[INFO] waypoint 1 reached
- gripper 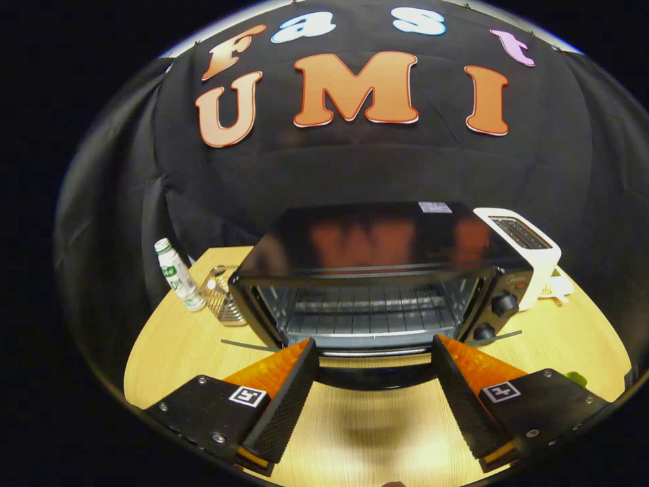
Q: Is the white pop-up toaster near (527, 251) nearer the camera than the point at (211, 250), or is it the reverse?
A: The white pop-up toaster near (527, 251)
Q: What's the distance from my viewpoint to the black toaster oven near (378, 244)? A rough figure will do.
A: About 22 cm
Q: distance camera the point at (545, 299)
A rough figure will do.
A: About 27 cm
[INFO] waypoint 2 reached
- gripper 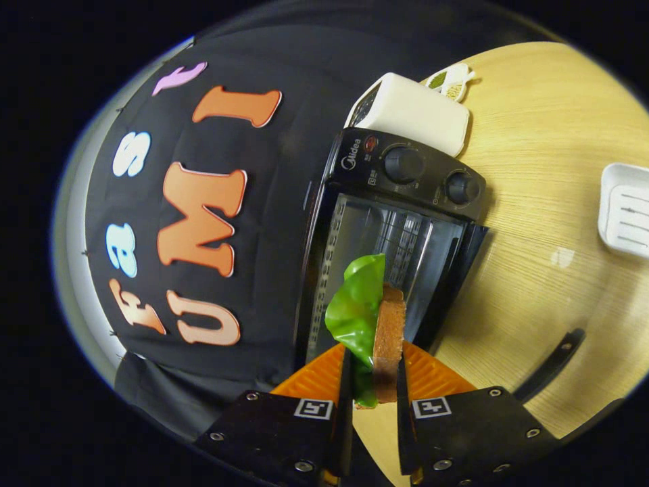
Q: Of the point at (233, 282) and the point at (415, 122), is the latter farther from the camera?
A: No
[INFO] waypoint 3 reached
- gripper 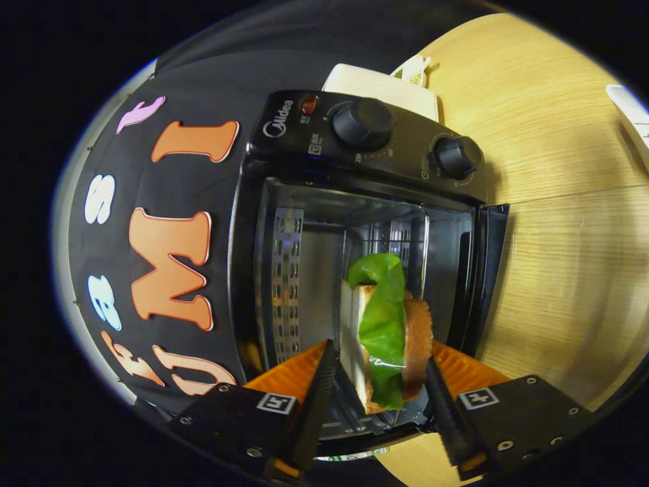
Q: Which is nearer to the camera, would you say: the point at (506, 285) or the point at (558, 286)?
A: The point at (558, 286)
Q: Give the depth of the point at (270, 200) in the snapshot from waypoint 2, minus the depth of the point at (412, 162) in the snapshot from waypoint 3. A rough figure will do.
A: 52 cm
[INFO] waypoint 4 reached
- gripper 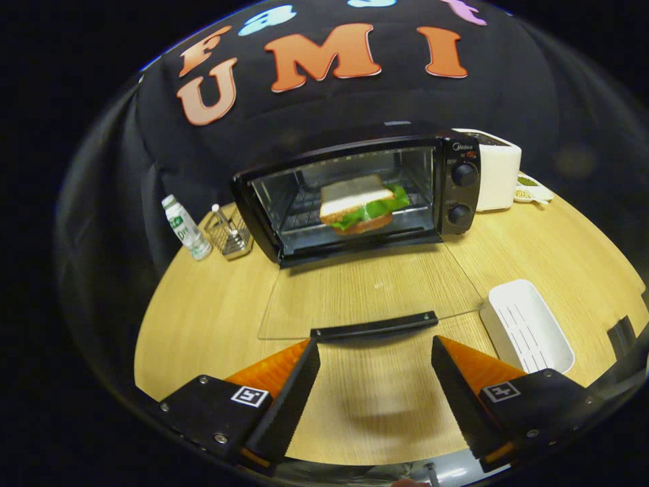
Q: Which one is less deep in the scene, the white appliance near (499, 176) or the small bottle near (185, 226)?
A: The white appliance
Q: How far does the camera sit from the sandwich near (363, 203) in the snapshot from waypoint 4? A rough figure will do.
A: About 25 cm
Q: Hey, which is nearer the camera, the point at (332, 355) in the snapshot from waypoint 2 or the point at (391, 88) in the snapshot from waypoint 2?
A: The point at (332, 355) in the snapshot from waypoint 2
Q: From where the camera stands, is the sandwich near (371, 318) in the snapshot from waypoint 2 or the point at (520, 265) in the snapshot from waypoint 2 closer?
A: The sandwich near (371, 318) in the snapshot from waypoint 2
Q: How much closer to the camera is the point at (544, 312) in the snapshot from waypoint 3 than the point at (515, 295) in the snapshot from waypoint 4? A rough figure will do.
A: 8 cm
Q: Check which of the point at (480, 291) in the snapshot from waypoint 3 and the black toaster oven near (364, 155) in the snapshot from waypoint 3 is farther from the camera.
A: The point at (480, 291) in the snapshot from waypoint 3
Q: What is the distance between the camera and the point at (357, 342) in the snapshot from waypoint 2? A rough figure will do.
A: About 11 cm
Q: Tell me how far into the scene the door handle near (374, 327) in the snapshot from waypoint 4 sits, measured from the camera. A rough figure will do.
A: About 20 cm
